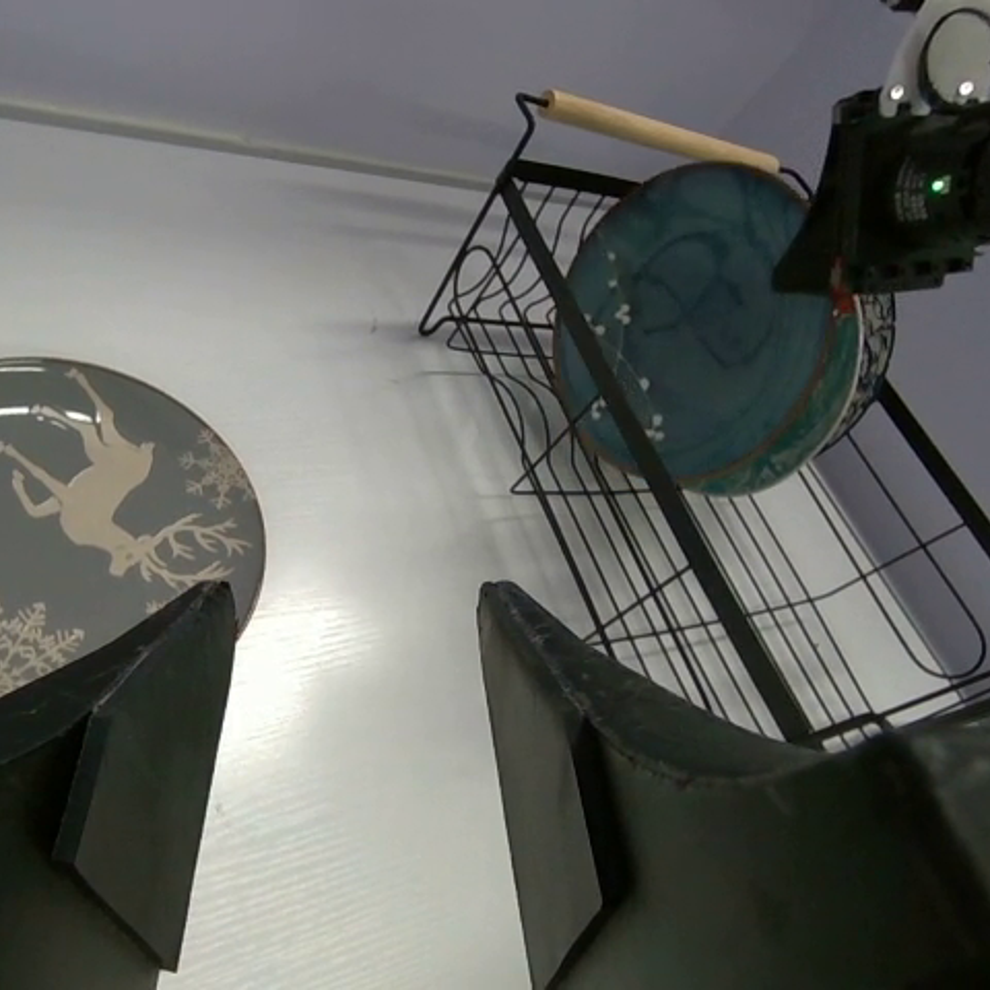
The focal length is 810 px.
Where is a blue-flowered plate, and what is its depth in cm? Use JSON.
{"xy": [735, 370], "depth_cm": 52.3}
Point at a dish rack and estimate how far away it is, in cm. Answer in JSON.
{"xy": [817, 623], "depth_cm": 67.2}
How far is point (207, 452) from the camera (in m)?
0.467
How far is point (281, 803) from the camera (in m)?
0.395
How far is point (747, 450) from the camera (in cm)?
51.9
